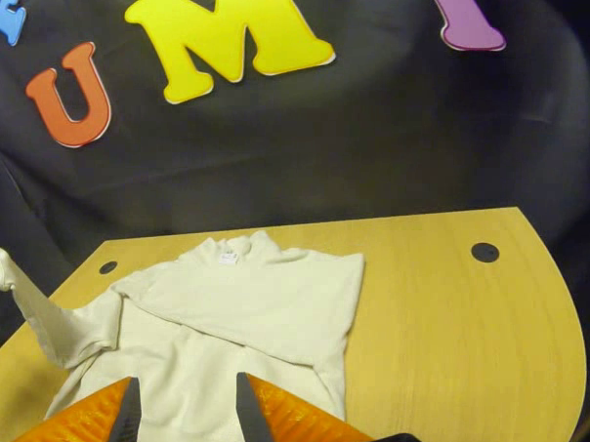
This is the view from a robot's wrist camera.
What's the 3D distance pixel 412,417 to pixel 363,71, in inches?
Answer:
Around 23.4 inches.
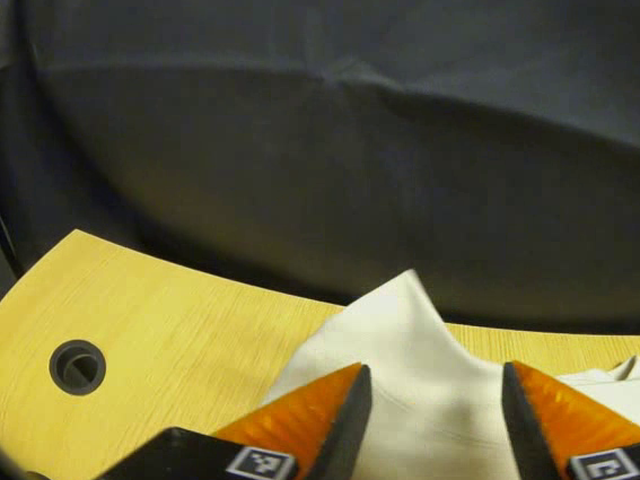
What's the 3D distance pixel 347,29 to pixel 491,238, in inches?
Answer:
Around 6.5 inches.
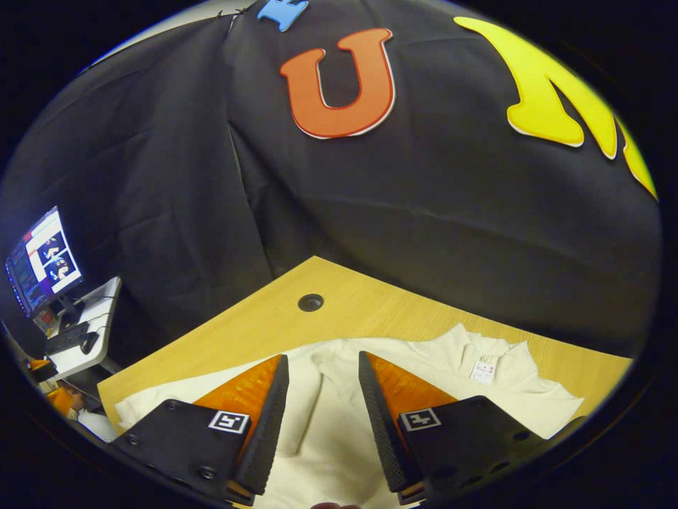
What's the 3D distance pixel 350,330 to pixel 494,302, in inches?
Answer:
Around 11.1 inches.
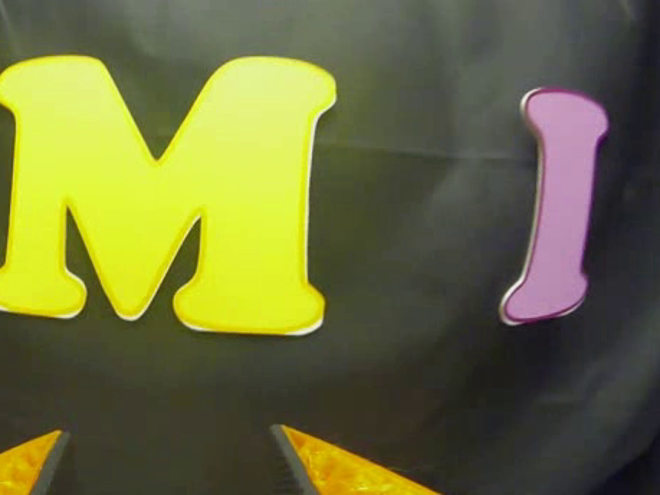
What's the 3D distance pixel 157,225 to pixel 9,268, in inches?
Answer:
Around 6.7 inches.
